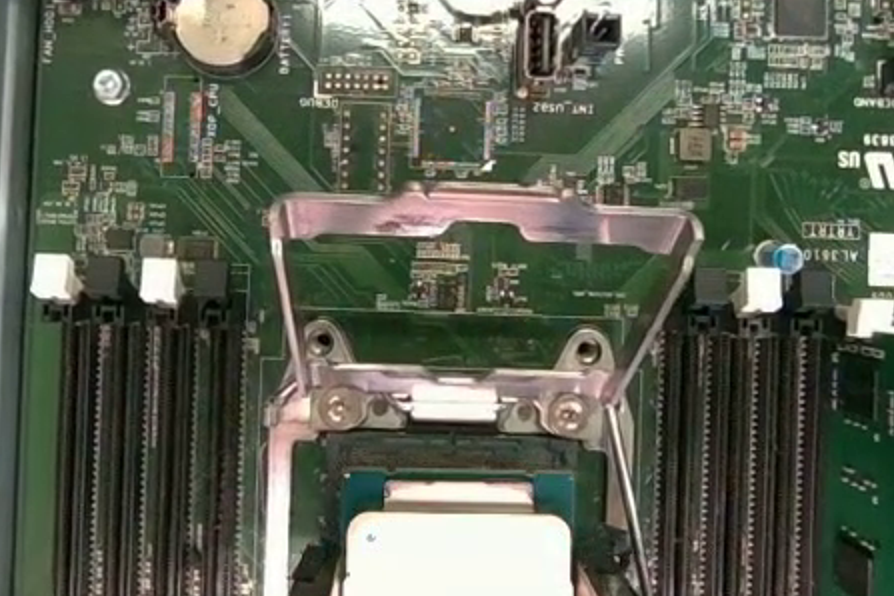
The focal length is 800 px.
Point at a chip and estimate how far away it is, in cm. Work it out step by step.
Location: (799, 3)
Edge pixels: (775, 12), (827, 12)
Size in the image = 827 - 775 = 52 px
True size ~ 1.1 cm
Distance = focal length * true size / size in the image = 800 * 1.1 / 52 = 16.9 cm
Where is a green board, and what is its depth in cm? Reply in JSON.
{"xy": [737, 109], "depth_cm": 16.9}
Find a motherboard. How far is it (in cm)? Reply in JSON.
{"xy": [835, 95], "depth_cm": 16.9}
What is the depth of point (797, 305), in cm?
15.2
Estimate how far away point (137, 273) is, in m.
0.164
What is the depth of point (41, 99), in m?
0.168
